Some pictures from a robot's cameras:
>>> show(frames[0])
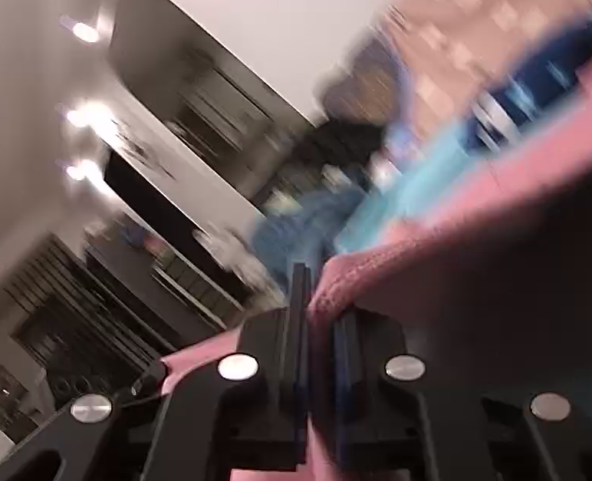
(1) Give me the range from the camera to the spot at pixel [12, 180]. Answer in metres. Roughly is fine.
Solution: about 3.8 meters
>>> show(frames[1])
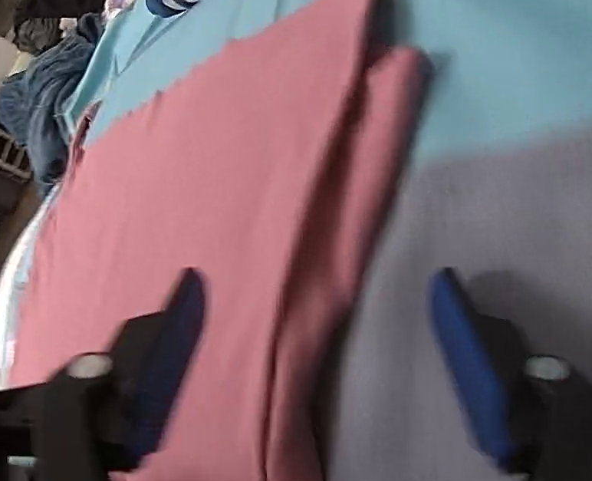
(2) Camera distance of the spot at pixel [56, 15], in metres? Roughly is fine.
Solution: about 1.2 meters
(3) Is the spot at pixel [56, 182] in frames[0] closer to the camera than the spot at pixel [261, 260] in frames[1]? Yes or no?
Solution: no
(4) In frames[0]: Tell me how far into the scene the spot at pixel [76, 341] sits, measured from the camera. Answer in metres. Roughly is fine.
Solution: about 4.9 meters
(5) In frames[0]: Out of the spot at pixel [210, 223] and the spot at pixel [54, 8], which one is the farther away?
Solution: the spot at pixel [210, 223]
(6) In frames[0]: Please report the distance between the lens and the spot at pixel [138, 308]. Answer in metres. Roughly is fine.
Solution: about 4.8 meters
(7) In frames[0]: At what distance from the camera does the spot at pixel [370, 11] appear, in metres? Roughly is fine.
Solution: about 1.7 meters
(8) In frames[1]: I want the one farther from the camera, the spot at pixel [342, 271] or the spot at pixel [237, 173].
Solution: the spot at pixel [237, 173]
